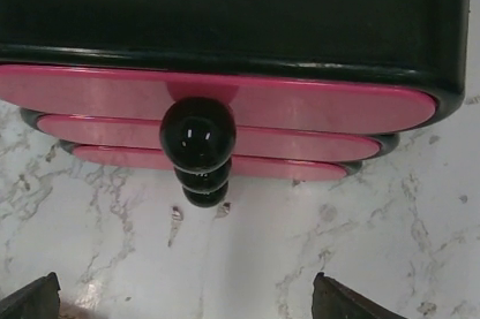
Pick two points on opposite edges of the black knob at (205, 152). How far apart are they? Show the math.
Actual size: about 2.6 cm
Edge pixels: (165, 152), (231, 152)
Size in pixels = 231 - 165 = 66 px
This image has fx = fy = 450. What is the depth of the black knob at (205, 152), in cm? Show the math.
Depth = focal length * actual size / size in pixels = 450 * 2.6 / 66 = 17.7 cm
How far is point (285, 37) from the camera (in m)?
0.148
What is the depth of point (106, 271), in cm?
33.2
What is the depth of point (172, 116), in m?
0.176
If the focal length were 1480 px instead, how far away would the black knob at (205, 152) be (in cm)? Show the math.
Depth = focal length * actual size / size in pixels = 1480 * 2.6 / 66 = 58.3 cm
